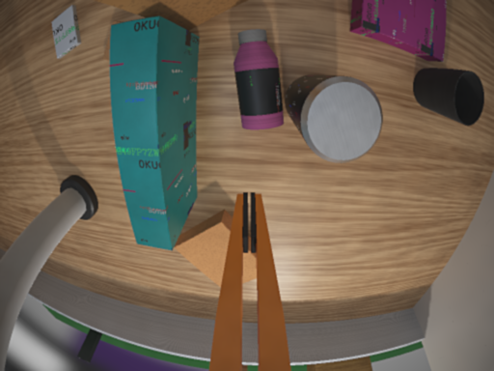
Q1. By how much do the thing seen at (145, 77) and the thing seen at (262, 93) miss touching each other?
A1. 4.6 cm

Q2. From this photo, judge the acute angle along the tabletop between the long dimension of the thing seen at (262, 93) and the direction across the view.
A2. 83°

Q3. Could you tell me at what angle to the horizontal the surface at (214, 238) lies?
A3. 0°

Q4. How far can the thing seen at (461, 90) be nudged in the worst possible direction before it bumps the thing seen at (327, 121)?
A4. 11.8 cm

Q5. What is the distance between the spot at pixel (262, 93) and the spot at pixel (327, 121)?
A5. 8.8 cm

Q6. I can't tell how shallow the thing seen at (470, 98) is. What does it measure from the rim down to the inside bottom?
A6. 8.2 cm

